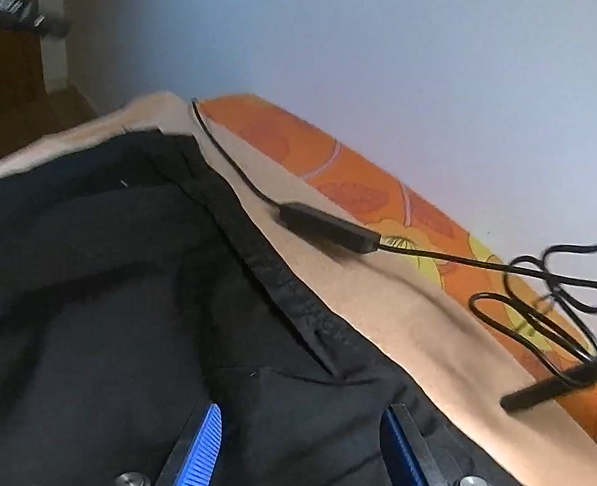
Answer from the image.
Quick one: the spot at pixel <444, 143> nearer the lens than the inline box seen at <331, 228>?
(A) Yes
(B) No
B
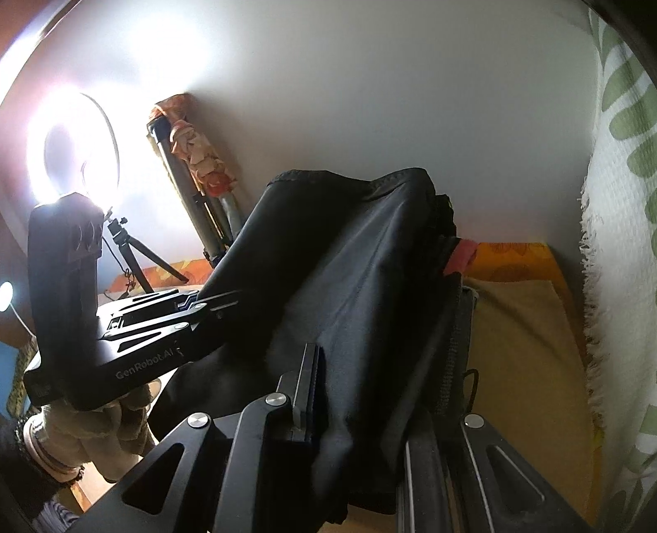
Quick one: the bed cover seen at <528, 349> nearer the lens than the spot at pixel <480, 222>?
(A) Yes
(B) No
A
